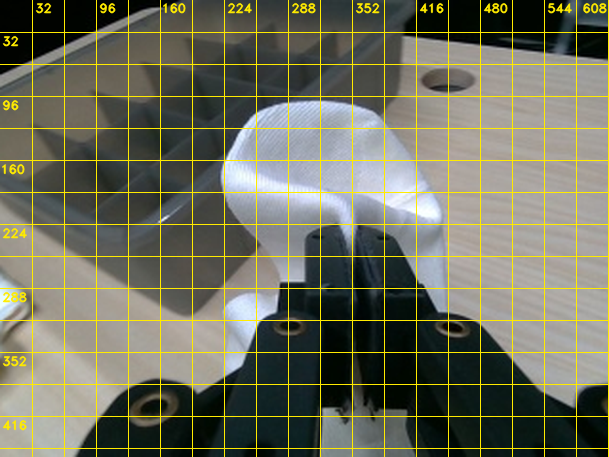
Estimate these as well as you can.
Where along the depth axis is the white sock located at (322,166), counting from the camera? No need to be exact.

Around 0.14 m

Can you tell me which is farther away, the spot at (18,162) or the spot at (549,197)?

The spot at (18,162)

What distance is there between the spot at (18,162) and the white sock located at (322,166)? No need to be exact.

Around 0.30 m

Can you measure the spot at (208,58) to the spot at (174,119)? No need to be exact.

Around 0.14 m

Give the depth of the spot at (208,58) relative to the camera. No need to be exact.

Around 0.42 m

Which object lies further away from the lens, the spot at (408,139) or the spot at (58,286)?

The spot at (408,139)

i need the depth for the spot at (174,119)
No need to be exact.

Around 0.31 m

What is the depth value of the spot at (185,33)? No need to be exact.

Around 0.42 m

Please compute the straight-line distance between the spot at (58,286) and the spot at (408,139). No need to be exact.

Around 0.27 m

